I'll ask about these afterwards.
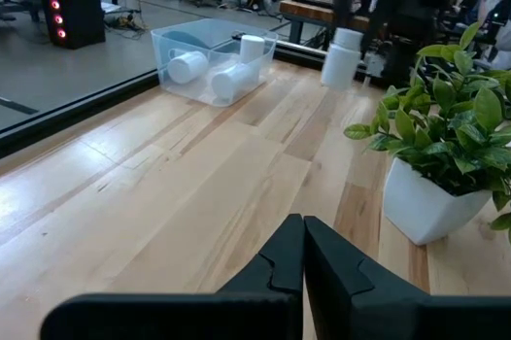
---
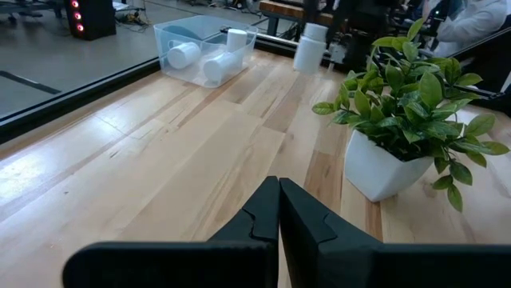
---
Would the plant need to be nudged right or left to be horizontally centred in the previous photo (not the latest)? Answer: Left
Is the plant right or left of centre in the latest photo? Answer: Right
